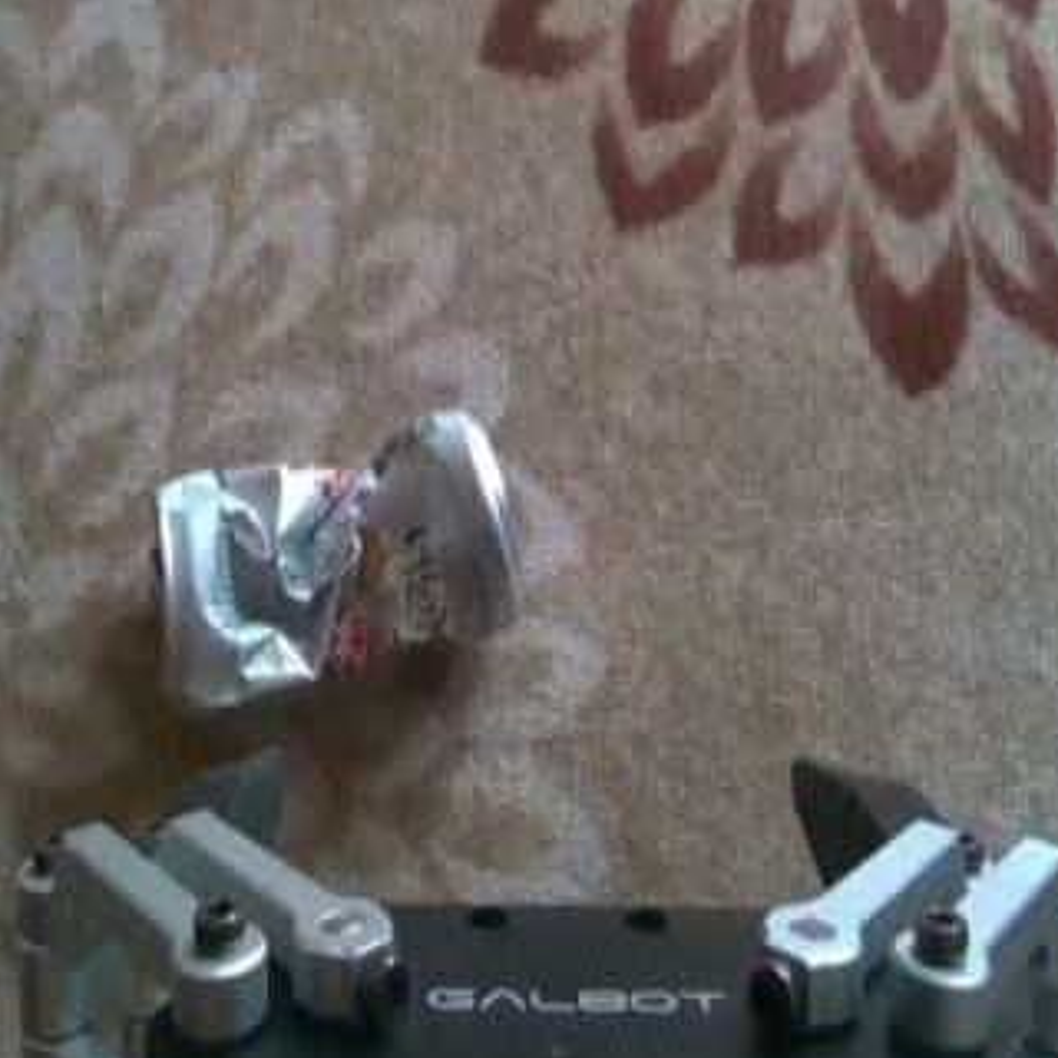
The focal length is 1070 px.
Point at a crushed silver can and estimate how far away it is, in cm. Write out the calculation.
Pixel: (335, 570)
Opposite edges: (160, 606), (506, 521)
Apparent size = √((506 − 160)² + (606 − 521)²) = 356 px
True size ≈ 10.5 cm
Distance = focal length × true size / apparent size = 1070 × 10.5 / 356 = 31.6 cm
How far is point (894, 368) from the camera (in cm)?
42.1
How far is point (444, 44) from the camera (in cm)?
44.3
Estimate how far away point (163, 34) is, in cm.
42.3
